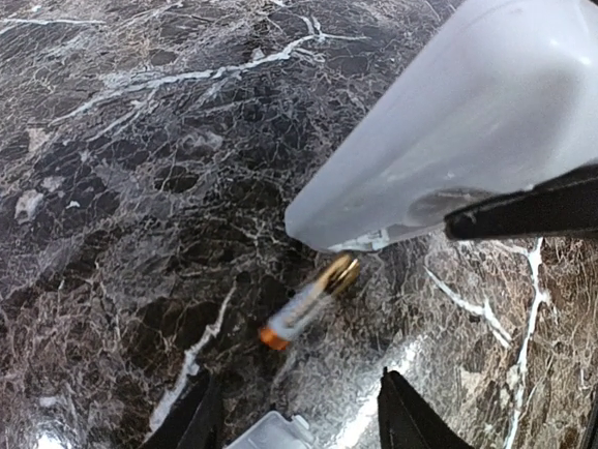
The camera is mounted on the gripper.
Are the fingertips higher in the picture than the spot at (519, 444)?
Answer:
Yes.
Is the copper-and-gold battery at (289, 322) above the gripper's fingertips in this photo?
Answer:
Yes.
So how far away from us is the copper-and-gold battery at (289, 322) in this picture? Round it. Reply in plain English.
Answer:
The image puts the copper-and-gold battery at a depth of 5 in.
